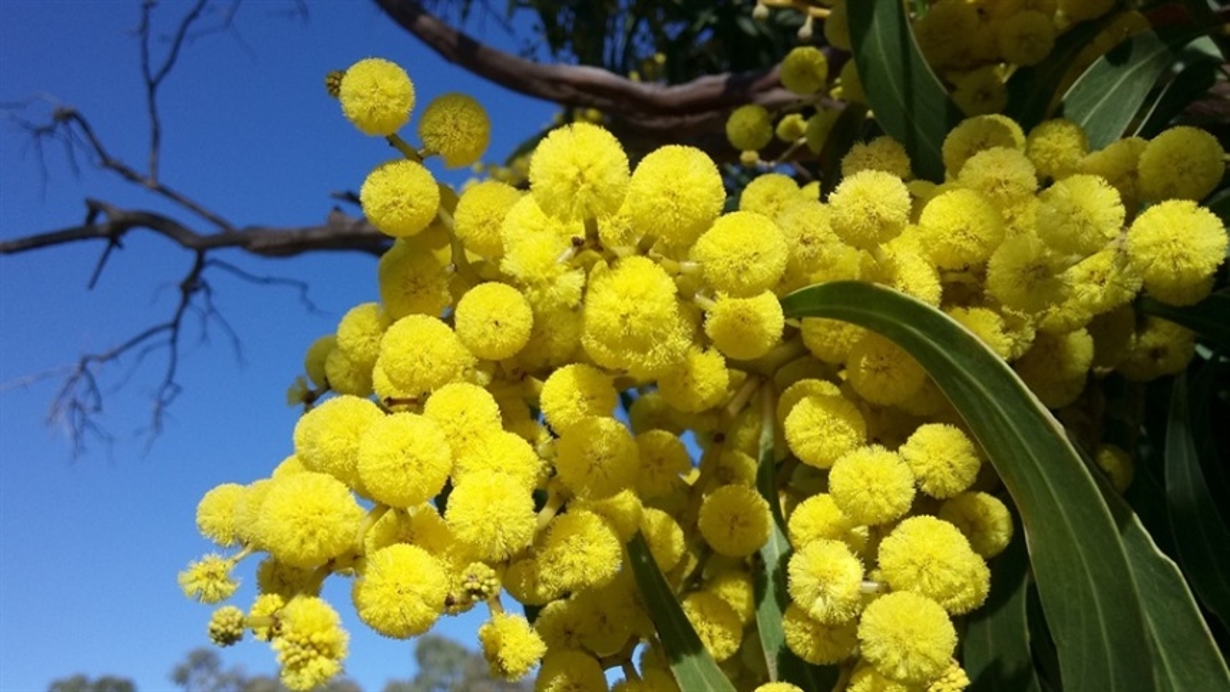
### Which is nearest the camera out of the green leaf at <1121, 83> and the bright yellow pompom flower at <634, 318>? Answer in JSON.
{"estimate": "bright yellow pompom flower"}

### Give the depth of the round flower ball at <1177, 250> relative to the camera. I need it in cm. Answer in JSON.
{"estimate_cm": 16.0}

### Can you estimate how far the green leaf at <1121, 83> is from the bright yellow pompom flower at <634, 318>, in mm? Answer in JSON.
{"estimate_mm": 80}

